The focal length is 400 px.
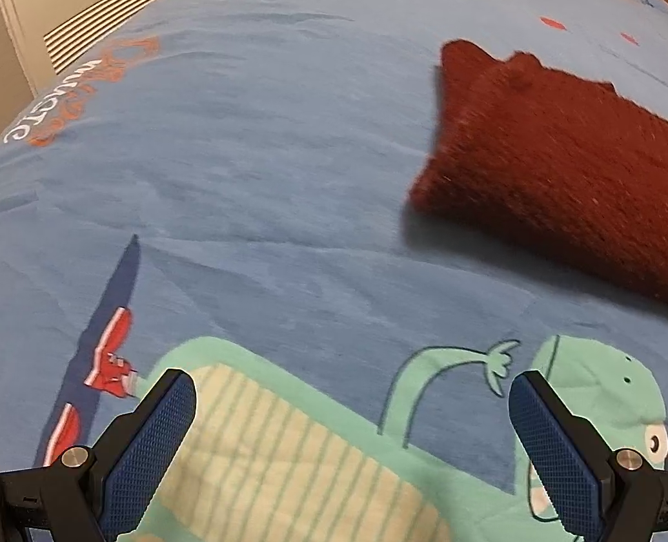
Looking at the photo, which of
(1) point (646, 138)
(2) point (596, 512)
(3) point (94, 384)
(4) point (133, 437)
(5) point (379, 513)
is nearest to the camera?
(2) point (596, 512)

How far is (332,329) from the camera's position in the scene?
0.634 feet

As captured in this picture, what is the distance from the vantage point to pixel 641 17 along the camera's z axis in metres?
0.656

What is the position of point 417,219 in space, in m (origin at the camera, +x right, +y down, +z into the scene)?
(0.048, -0.030, 0.225)

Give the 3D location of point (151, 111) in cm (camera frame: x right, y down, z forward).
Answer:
(-16.1, -13.8, 30.1)

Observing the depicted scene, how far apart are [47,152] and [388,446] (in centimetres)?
36.2

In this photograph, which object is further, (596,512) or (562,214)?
(562,214)

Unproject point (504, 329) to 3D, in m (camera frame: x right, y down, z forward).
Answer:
(0.087, 0.031, 0.189)

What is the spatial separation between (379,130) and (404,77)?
8.9 cm

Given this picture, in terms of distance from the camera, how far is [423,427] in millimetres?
166

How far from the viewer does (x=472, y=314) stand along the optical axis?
19.4 centimetres

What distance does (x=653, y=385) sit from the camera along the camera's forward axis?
6.51 inches

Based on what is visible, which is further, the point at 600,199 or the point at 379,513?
the point at 600,199

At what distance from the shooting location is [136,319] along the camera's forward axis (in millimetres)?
199

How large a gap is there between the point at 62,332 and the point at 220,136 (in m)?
0.176

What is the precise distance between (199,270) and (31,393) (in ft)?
0.427

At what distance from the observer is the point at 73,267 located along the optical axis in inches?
8.60

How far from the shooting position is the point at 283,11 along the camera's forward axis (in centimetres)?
41.7

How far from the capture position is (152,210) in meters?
0.239

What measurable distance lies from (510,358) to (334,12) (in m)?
0.436

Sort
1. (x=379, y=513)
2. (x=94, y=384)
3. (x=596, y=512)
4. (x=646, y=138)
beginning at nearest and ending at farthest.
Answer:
(x=596, y=512) < (x=379, y=513) < (x=94, y=384) < (x=646, y=138)

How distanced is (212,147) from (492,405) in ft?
0.800

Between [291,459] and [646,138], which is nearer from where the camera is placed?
[291,459]
